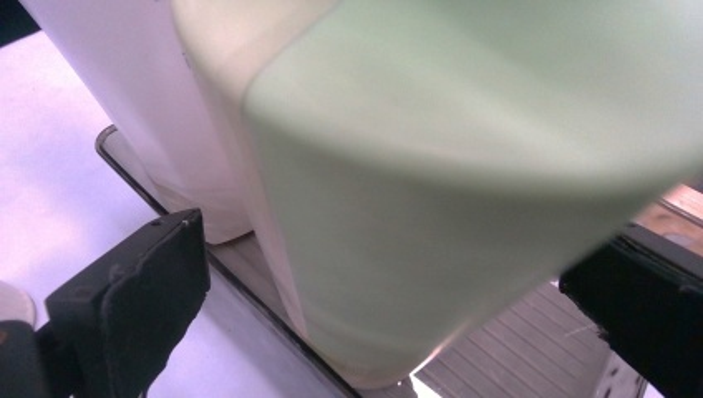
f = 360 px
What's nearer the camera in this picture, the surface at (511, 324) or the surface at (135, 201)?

the surface at (511, 324)

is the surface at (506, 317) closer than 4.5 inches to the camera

no

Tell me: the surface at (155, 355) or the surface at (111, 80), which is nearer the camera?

the surface at (155, 355)

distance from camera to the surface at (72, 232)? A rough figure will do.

approx. 9 inches

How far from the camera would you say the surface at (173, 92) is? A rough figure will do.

approx. 5 inches

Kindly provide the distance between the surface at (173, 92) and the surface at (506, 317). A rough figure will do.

approx. 8 inches

